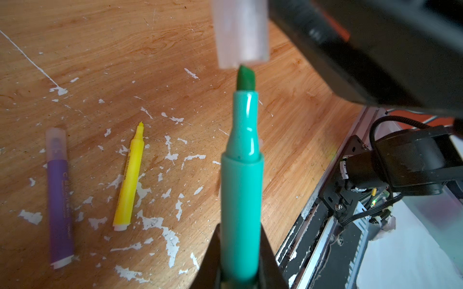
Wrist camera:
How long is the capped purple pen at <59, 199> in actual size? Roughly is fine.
5 inches

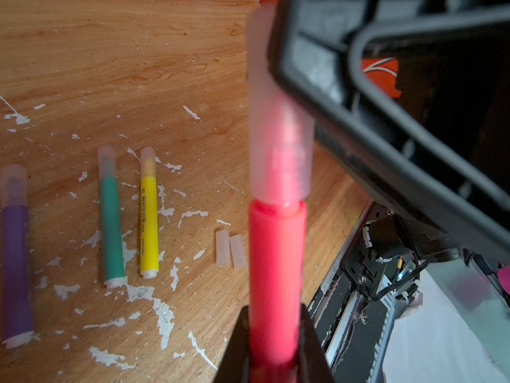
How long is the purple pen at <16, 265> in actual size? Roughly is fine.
5 inches

